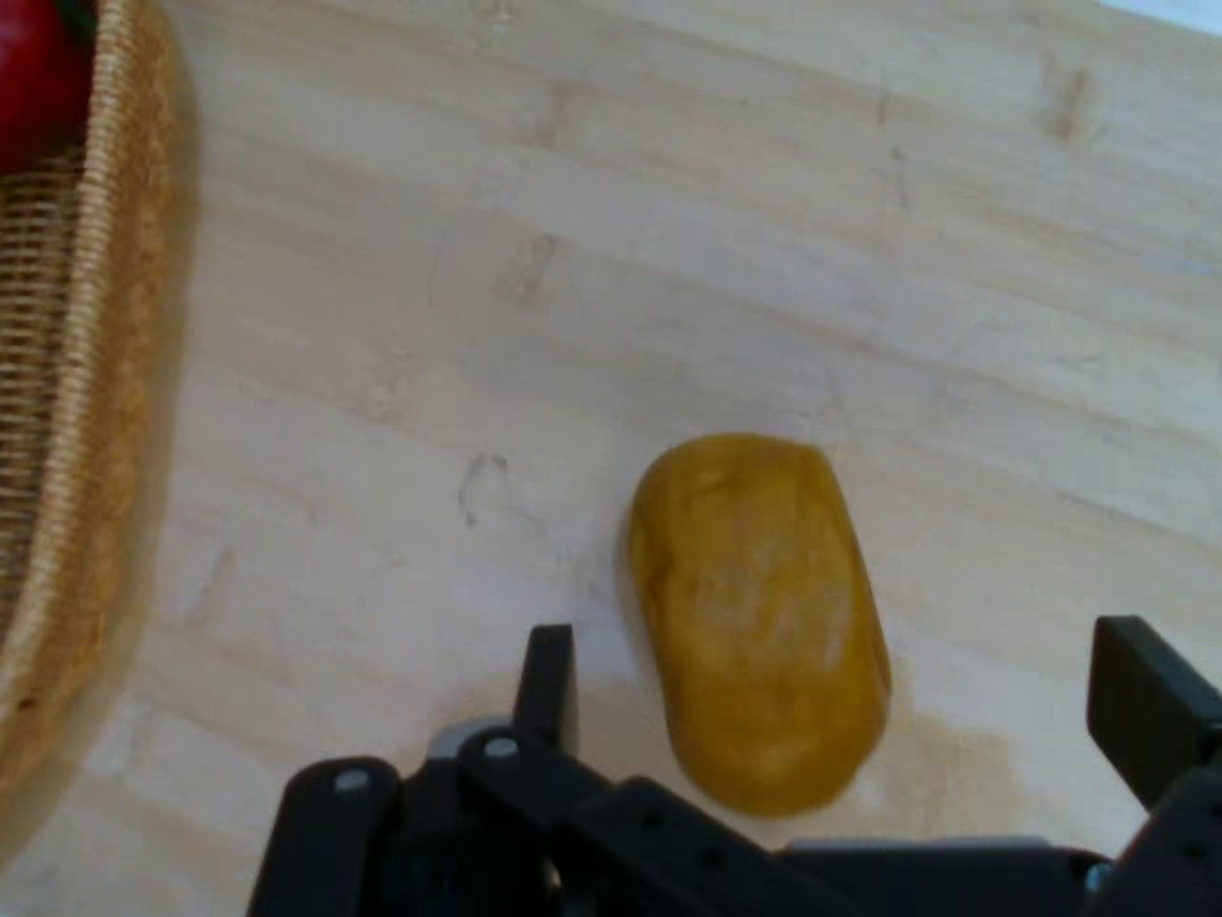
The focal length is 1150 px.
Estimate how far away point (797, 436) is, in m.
0.326
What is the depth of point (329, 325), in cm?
35.3
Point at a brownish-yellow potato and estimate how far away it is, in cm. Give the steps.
Pixel: (760, 614)
Endpoints: (712, 436), (808, 810)
Size in the image = sqrt((808 - 712)^2 + (810 - 436)^2) = 386 px
Real size ≈ 9.2 cm
Distance = focal length * real size / size in the image = 1150 * 9.2 / 386 = 27.4 cm
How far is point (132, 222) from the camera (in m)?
0.326
